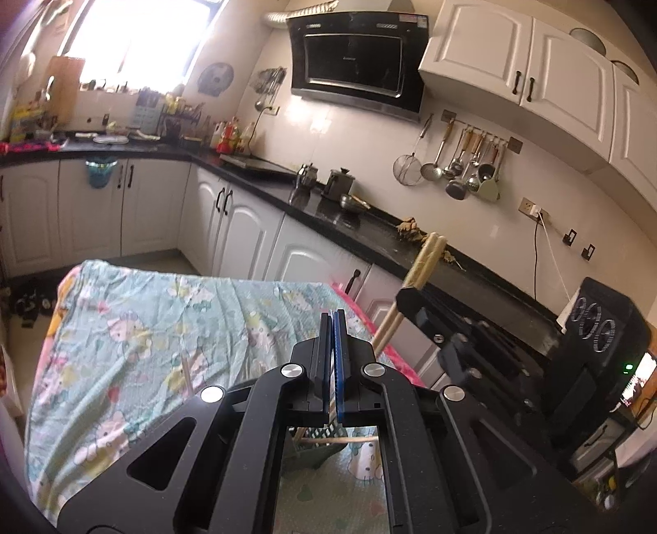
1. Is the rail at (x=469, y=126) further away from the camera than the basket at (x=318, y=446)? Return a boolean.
true
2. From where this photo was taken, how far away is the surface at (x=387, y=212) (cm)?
128.5 cm
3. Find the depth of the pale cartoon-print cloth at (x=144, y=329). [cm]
37.3 cm
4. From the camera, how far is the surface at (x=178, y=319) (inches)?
17.3 in
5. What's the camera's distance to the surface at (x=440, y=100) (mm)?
1014 mm
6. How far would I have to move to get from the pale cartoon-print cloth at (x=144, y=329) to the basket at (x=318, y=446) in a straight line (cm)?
37.0 cm
